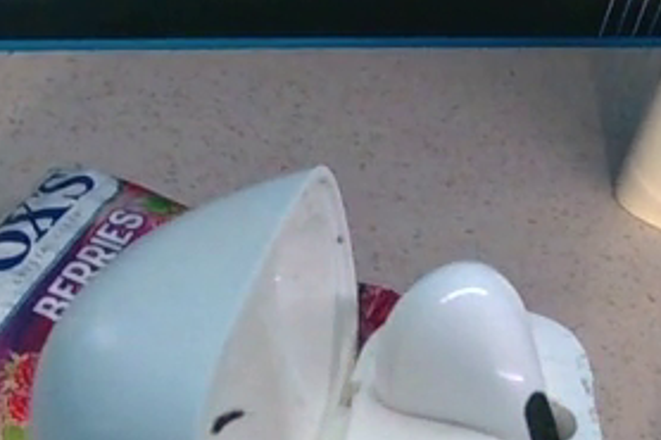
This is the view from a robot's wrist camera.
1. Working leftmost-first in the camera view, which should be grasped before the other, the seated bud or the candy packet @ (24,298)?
the candy packet
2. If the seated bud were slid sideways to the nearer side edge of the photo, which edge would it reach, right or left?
right
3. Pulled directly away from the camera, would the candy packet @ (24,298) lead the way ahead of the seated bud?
yes
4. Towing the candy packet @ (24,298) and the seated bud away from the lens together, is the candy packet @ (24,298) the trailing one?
no
